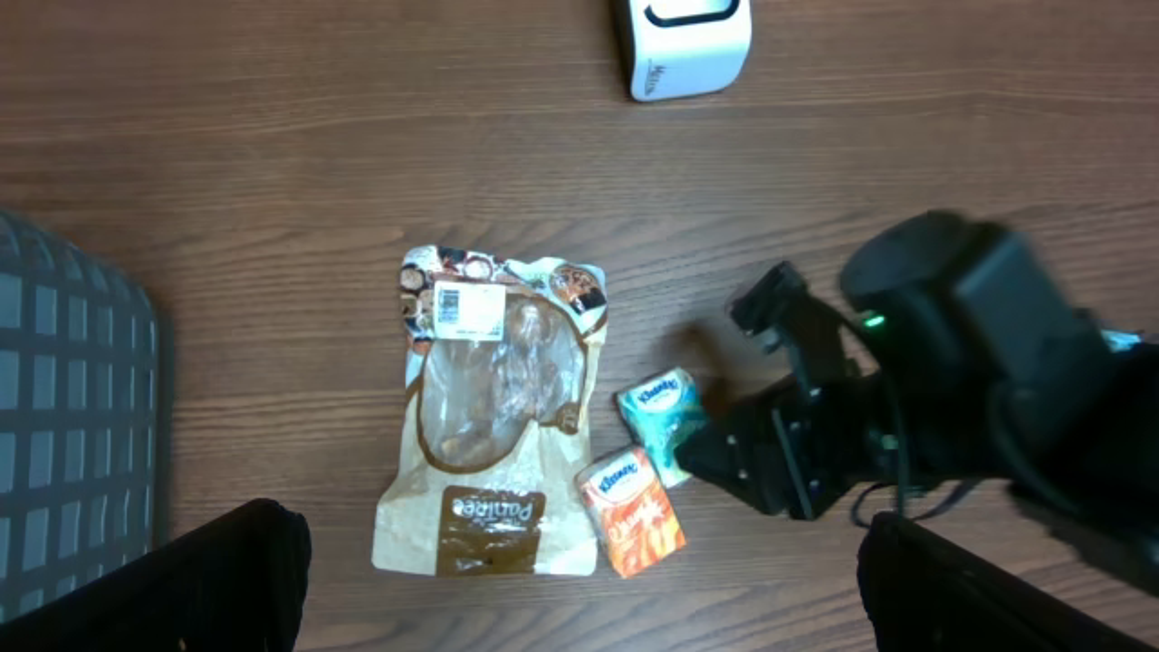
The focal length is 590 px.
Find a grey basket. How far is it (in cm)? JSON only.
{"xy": [82, 328], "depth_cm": 31.0}
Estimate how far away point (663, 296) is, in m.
0.456
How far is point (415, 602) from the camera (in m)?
0.412
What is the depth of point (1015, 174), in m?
0.493
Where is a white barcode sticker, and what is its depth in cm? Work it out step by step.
Location: (468, 301)
Edges: (435, 310), (504, 310)
Apparent size = 504 − 435 = 69 px
Actual size ≈ 4.7 cm
Distance = focal length × actual size ÷ apparent size = 590 × 4.7 ÷ 69 = 40.2 cm
